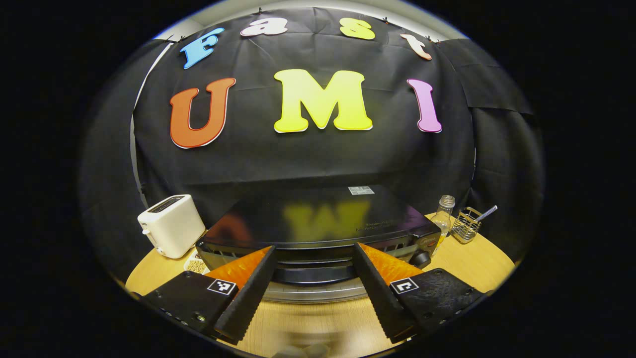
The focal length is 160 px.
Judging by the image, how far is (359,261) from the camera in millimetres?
119

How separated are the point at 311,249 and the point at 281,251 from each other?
0.030m

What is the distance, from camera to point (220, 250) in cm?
14.8

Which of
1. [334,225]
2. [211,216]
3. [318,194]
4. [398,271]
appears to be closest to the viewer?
[398,271]

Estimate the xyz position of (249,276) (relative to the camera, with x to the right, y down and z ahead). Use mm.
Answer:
(-46, 72, 84)

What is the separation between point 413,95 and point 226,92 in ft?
2.391

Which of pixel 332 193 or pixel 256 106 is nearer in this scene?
pixel 332 193

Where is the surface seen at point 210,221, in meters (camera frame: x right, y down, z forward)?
(-0.400, 0.165, 0.489)

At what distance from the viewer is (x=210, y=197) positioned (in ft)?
1.552

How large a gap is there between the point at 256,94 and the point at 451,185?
0.955m

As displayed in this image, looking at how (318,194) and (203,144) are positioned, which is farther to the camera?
(203,144)

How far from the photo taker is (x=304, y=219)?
206 mm

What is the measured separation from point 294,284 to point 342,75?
64.8 cm

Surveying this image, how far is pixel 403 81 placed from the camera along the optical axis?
0.461 metres

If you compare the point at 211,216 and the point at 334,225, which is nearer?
the point at 334,225

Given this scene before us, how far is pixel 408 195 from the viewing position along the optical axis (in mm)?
567

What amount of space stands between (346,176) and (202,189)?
511mm

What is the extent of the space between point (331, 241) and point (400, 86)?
683 millimetres

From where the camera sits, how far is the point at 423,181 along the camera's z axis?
563 millimetres

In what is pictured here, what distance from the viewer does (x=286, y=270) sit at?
0.149 meters

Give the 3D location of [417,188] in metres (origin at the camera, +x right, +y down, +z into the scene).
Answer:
(0.418, 0.026, 0.566)

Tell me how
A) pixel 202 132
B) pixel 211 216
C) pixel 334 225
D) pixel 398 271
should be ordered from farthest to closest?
pixel 211 216, pixel 202 132, pixel 334 225, pixel 398 271

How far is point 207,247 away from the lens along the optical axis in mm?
147
